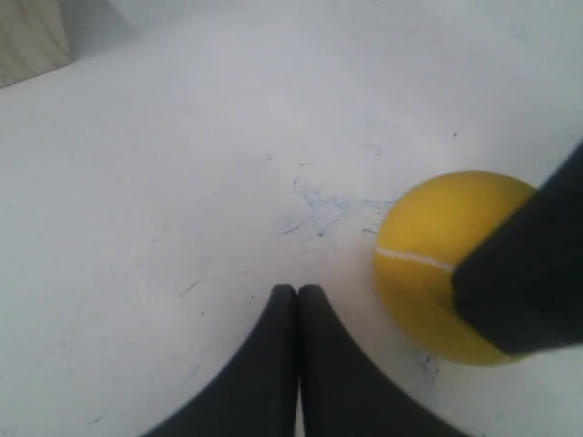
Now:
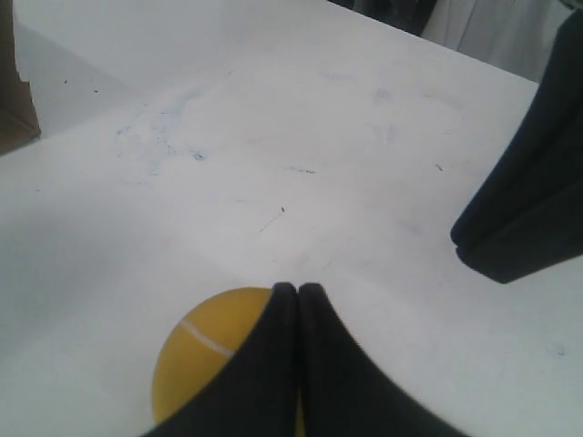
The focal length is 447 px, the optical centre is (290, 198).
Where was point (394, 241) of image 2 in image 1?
[494, 50]
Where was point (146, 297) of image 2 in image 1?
[272, 30]
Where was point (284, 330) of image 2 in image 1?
on the gripper
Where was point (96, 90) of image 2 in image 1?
out of view
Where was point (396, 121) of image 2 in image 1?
out of view
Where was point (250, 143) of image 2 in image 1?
out of view
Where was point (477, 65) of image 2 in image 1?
out of view
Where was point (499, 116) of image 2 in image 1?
out of view
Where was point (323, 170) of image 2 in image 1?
out of view
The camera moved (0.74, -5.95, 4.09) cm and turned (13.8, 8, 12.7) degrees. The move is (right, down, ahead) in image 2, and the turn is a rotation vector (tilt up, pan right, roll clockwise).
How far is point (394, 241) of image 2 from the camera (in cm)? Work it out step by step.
Match in image 1: (494, 50)
Lens distortion: small
With the camera's turn undone = (494, 50) rotated by (-13.8, -8, -12.7) degrees = (392, 136)
Shift in y = 136 - 241 = -105 px
Pixels from centre = 136 - 198 = -62 px
Depth = (focal length * move down - pixels from centre * move ahead) / shift = (447 * (-5.95) - (-62) * 4.09) / (-105) = (-2659.65 - (-253.58)) / (-105) = -2406.07 / (-105) = 22.9 cm
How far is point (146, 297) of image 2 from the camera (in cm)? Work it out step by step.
Match in image 1: (272, 30)
Lens distortion: small
With the camera's turn undone = (272, 30) rotated by (-13.8, -8, -12.7) degrees = (188, 156)
Shift in y = 156 - 297 = -141 px
Pixels from centre = 156 - 198 = -42 px
Depth = (focal length * move down - pixels from centre * move ahead) / shift = (447 * (-5.95) - (-42) * 4.09) / (-141) = (-2659.65 - (-171.78)) / (-141) = -2487.87 / (-141) = 17.6 cm
